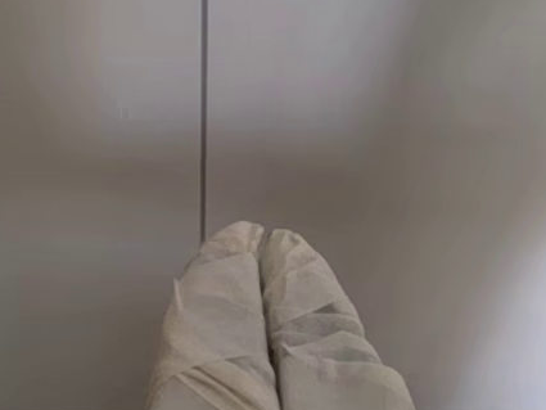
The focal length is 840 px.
### Compute the depth of the spot at pixel x=284, y=125 in camera coordinates. Roughly is fine.
742 millimetres

### Now determine: the spot at pixel x=225, y=184 or the spot at pixel x=431, y=396, which is farther from the camera?
The spot at pixel x=431, y=396

### Is it the spot at pixel x=306, y=0 or the spot at pixel x=524, y=292 that's closer to the camera?
The spot at pixel x=306, y=0

### From the viewpoint of this shot, is the spot at pixel x=346, y=126 under 400 millimetres away?
No

### how far the spot at pixel x=379, y=54 from the spot at pixel x=346, y=126
Roughly is fine.
74 millimetres

### camera to the spot at pixel x=379, y=54 distance pls
Roughly is fine.
698 millimetres

